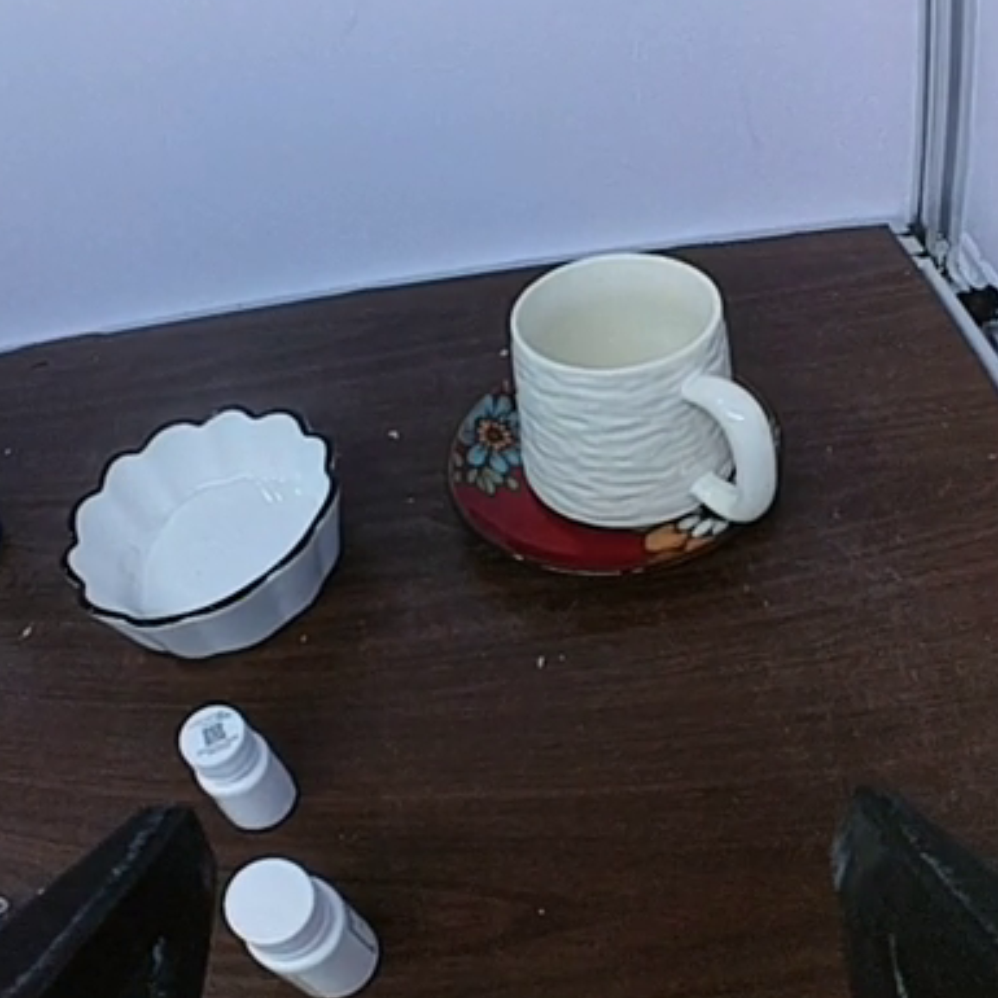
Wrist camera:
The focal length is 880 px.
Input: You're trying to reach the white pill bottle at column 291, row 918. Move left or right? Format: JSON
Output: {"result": "left"}
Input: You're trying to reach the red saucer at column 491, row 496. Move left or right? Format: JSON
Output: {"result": "left"}
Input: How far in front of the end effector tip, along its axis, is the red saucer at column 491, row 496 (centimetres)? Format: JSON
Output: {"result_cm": 29.2}
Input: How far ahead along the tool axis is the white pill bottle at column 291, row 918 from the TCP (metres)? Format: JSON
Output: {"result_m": 0.073}
